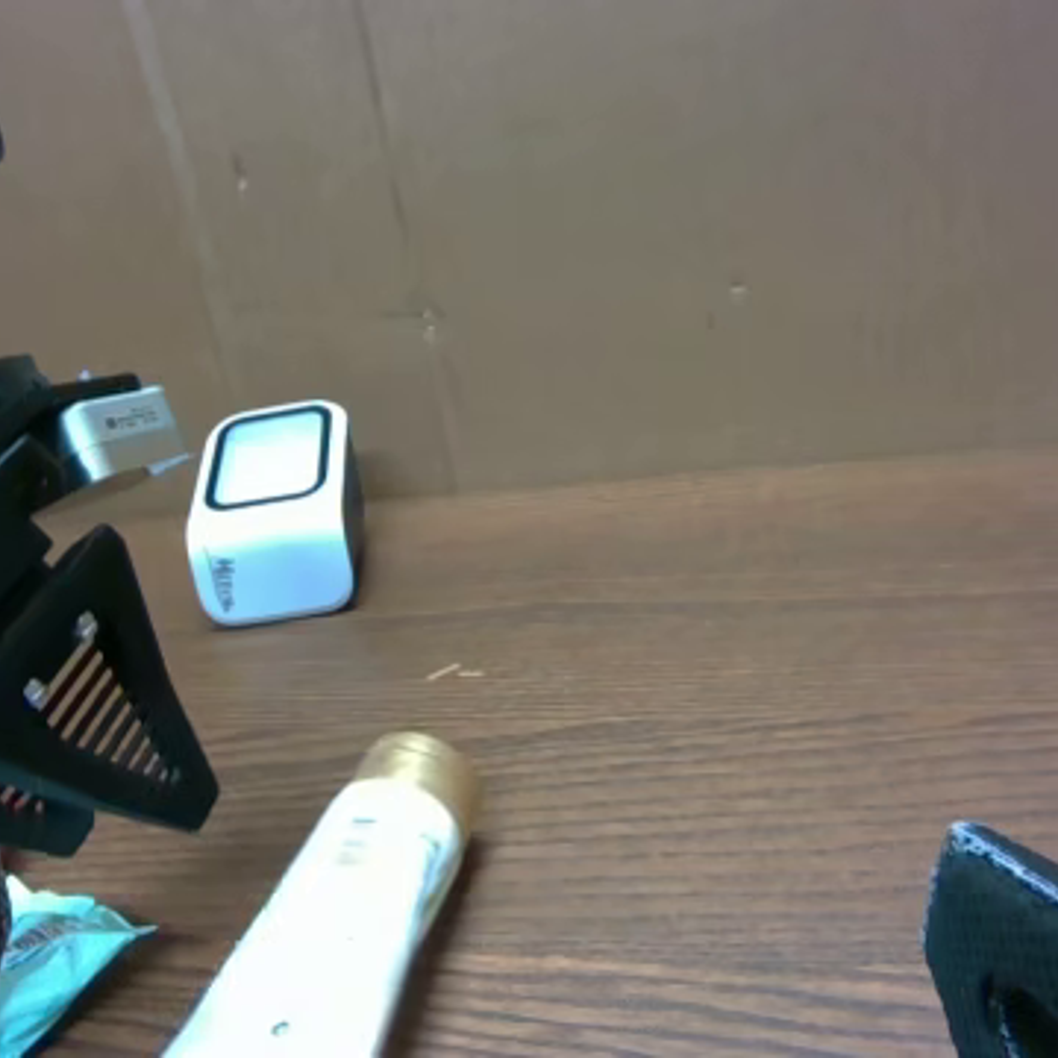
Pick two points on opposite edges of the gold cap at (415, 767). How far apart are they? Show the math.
Actual size: about 4.3 cm
Edge pixels: (373, 746), (477, 799)
Apparent size = sqrt((477 - 373)^2 + (799 - 746)^2) = 117 px
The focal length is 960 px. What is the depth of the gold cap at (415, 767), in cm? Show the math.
Distance from the camera = focal length * actual size / apparent size = 960 * 4.3 / 117 = 35.3 cm
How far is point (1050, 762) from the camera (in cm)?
33.8
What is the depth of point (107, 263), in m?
0.648
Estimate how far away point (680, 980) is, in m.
0.288
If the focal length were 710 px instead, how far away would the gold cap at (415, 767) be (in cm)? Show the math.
Distance from the camera = focal length * actual size / apparent size = 710 * 4.3 / 117 = 26.1 cm
